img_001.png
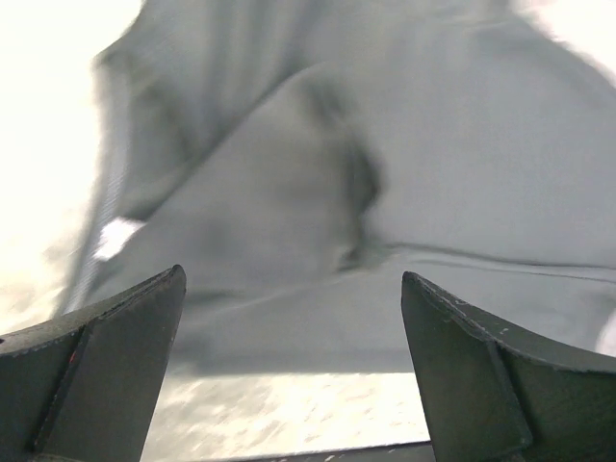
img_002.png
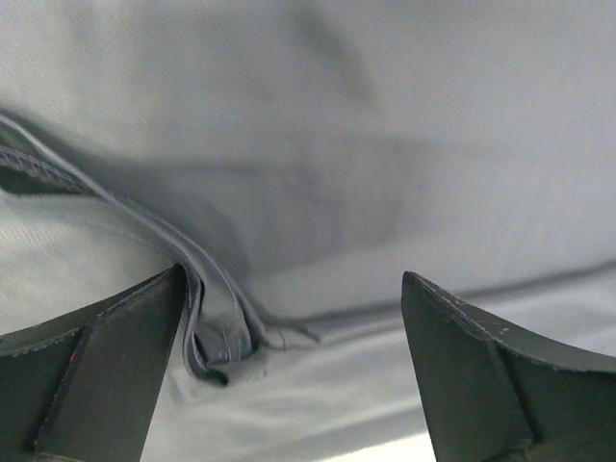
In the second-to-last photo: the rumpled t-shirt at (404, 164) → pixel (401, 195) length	24 mm
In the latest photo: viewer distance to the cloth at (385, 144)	154 mm
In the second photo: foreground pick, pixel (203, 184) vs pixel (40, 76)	Pixel (40, 76)
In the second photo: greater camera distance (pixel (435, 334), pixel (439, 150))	Pixel (439, 150)
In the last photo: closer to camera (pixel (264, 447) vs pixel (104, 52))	Pixel (104, 52)
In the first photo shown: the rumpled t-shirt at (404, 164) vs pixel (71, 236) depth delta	68 mm
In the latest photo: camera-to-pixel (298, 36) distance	124 mm
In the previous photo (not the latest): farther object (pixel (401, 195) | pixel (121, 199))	Pixel (401, 195)
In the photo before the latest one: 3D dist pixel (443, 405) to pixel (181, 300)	100 mm
